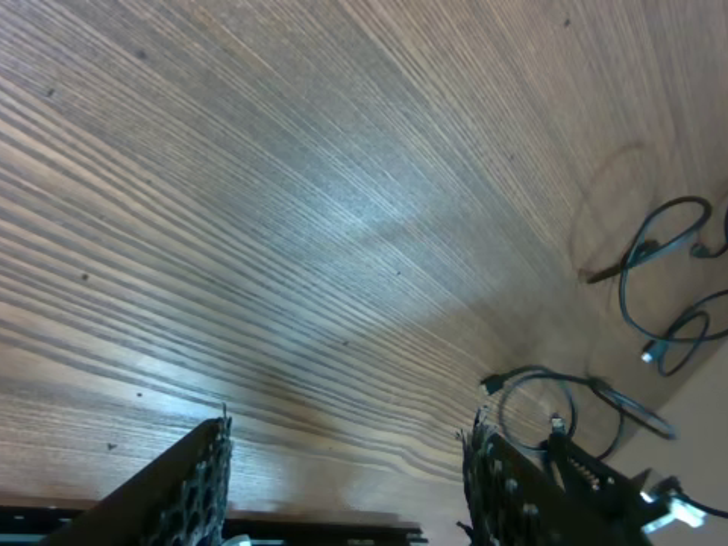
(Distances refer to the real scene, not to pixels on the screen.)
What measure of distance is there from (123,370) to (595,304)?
18.09 inches

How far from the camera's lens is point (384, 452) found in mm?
480

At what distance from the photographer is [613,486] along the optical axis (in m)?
0.450

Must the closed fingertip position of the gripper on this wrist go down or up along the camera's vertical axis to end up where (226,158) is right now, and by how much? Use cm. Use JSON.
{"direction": "up", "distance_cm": 9.3}

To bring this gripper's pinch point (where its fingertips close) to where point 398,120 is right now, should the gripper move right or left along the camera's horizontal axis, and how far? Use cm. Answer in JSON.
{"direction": "right", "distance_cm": 2.3}

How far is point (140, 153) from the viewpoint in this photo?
0.229m

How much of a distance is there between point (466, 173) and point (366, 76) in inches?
4.24

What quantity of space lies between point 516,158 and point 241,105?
0.204 metres

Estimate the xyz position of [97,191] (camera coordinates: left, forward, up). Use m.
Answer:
(0.126, 0.229, 0.038)

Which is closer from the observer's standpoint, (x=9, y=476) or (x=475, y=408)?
(x=9, y=476)

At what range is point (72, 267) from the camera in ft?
0.790

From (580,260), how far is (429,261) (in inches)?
7.30

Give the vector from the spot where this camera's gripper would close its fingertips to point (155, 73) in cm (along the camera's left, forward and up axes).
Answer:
(9.0, 12.0, 12.2)

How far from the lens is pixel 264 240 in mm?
288

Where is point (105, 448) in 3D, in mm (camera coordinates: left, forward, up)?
(166, 310, -112)

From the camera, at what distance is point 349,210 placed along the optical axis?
1.005ft

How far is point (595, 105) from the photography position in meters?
0.365

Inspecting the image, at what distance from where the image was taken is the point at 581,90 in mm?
351

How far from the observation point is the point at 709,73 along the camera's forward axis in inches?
16.32

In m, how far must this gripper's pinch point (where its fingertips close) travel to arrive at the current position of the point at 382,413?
0.359

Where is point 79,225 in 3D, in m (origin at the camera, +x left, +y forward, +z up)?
(0.137, 0.233, 0.023)

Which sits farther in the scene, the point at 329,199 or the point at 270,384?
the point at 270,384

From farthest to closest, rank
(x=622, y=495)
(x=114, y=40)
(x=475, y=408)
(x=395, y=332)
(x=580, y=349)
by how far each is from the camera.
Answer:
(x=580, y=349), (x=475, y=408), (x=622, y=495), (x=395, y=332), (x=114, y=40)

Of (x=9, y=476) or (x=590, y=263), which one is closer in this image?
(x=9, y=476)

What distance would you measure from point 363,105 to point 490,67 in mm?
89

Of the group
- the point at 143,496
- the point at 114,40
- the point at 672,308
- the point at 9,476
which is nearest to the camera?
the point at 143,496

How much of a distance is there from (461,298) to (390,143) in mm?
164
